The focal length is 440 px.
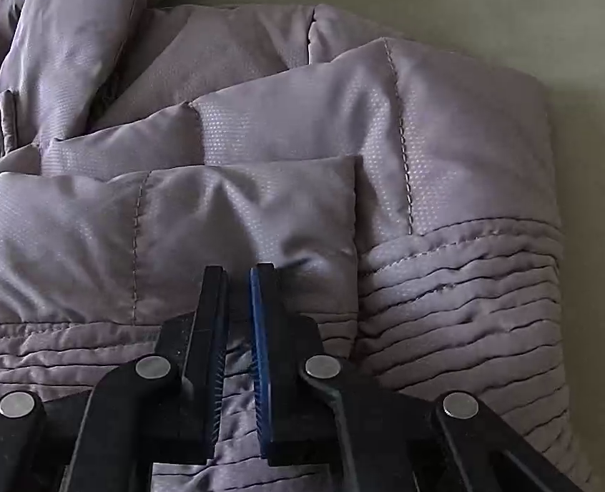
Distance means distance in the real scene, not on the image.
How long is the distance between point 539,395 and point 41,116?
0.217 m

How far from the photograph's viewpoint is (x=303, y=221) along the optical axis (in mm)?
121

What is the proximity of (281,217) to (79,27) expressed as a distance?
0.431 ft

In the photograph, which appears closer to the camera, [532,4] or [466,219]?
[466,219]

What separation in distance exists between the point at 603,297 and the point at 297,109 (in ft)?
0.417

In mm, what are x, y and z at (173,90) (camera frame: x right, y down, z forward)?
(-51, -62, 163)

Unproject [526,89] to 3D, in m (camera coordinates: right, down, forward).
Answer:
(0.081, -0.051, 0.135)

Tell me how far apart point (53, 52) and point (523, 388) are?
0.220 m

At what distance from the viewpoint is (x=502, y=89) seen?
12.8cm

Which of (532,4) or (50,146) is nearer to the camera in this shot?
(50,146)

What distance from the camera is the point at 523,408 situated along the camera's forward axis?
0.311 ft

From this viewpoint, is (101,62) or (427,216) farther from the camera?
(101,62)

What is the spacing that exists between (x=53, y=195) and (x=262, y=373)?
0.098 m

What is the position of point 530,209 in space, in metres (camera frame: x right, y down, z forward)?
(0.066, -0.008, 0.115)

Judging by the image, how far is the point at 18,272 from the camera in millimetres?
122

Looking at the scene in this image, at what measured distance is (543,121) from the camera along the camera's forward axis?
135 millimetres

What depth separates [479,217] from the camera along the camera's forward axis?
0.112 m

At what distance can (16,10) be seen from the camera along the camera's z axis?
0.677ft

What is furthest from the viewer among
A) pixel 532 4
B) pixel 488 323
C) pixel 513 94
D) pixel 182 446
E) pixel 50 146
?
pixel 532 4

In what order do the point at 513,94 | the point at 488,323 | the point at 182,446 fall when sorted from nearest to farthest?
1. the point at 182,446
2. the point at 488,323
3. the point at 513,94

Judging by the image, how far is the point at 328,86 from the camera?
13.6cm

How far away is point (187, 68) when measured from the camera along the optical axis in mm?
164

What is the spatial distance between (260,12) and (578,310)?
0.174 meters
